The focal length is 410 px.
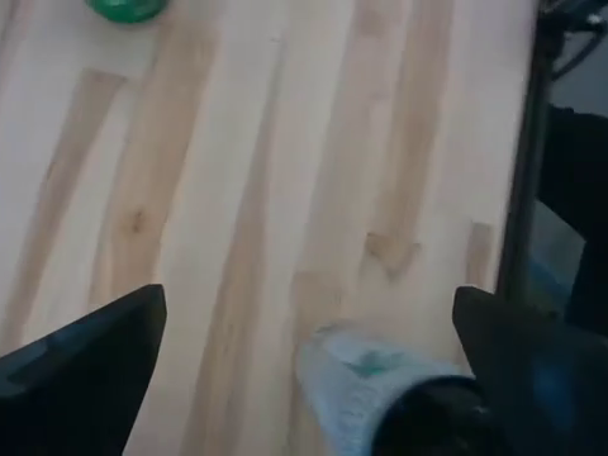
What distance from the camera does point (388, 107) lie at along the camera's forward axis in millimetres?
304

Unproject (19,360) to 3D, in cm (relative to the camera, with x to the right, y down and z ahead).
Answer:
(-4.6, 2.1, 6.2)

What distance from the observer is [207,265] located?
267 mm

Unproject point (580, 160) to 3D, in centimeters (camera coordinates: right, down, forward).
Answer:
(21.0, -5.2, 32.7)

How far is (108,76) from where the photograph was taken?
27.0 centimetres

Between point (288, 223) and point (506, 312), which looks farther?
point (288, 223)

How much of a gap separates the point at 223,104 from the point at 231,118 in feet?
0.037

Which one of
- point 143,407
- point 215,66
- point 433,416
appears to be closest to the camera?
point 433,416

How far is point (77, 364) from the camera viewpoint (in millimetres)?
64

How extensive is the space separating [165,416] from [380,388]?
0.172 metres

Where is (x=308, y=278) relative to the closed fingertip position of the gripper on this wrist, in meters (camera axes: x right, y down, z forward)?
(0.001, 0.014, 0.168)

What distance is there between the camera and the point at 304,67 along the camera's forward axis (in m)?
0.296

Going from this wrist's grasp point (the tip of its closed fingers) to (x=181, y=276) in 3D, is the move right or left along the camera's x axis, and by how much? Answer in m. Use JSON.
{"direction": "left", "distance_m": 0.082}

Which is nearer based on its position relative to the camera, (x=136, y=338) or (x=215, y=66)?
(x=136, y=338)

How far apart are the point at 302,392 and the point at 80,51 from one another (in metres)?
0.273

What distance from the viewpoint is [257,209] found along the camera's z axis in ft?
0.910

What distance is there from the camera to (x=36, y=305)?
24.5cm

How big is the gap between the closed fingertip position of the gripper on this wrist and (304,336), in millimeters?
171

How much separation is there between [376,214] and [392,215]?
0.011 m

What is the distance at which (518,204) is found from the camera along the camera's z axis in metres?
0.311

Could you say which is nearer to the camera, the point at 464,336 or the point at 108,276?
the point at 464,336

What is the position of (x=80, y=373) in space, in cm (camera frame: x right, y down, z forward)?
(-3.7, 2.4, 6.5)

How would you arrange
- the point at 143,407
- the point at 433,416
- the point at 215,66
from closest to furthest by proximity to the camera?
the point at 433,416
the point at 143,407
the point at 215,66

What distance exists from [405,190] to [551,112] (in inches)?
5.21

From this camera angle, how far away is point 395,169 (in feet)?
0.980

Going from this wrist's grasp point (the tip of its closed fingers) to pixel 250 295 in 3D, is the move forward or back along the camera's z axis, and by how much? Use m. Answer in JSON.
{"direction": "forward", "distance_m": 0.160}

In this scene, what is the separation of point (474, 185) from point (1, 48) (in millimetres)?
341
